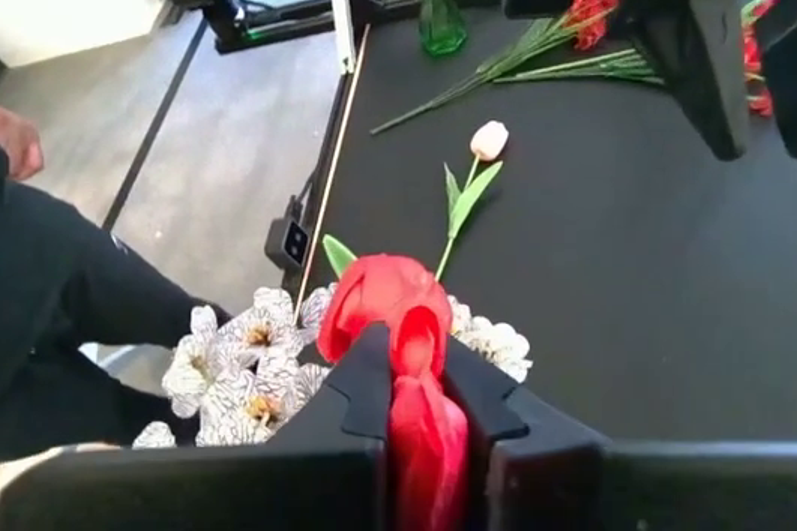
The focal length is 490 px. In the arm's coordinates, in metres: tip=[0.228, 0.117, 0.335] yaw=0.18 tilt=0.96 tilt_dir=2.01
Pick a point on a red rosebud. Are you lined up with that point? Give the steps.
Red rosebud: pixel (387, 309)
Spot straight below the gripper: (531, 499)
Offset right in the picture ≈ -0.003 m
Offset up in the picture ≈ 0.005 m
Picture right, in the arm's axes = (cos(yaw), sin(yaw)) = (cos(0.18), sin(0.18)) = (0.984, 0.179)
Picture up, in the arm's axes = (-sin(yaw), cos(yaw)) = (-0.179, 0.984)
Move = offset right * picture right + offset up * picture up = -0.003 * (0.984, 0.179) + 0.005 * (-0.179, 0.984) = (-0.004, 0.004) m
New position = tip + move = (0.228, 0.117) + (-0.004, 0.004) = (0.224, 0.121) m
Length of the move = sqrt((-0.004)^2 + 0.004^2) = 0.006 m
Lined up (within 0.02 m)? 0.006 < 0.02, so yes
